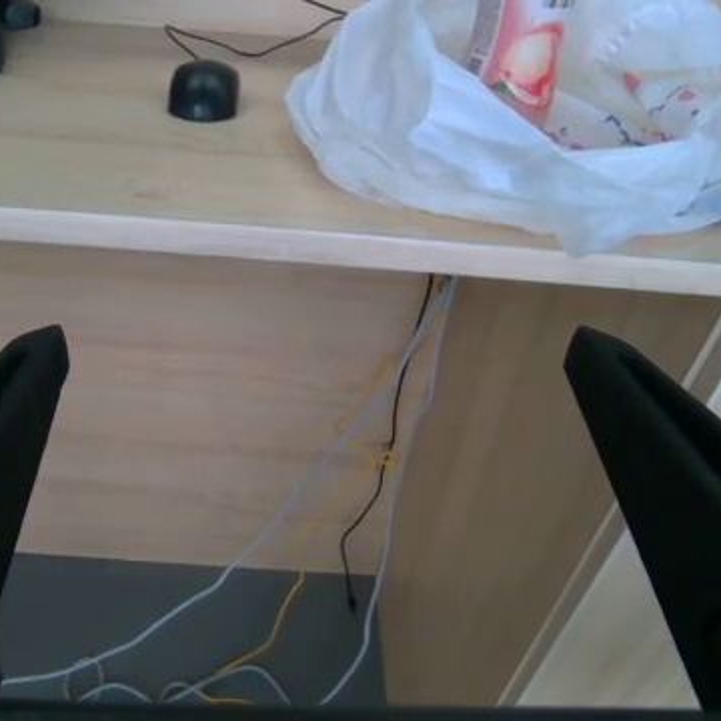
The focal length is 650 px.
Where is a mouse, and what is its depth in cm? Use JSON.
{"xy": [205, 79], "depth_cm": 46.1}
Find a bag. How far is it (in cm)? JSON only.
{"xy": [637, 163], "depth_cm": 30.2}
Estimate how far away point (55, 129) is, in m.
0.425
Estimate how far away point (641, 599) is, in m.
0.507
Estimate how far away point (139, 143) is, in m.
0.414
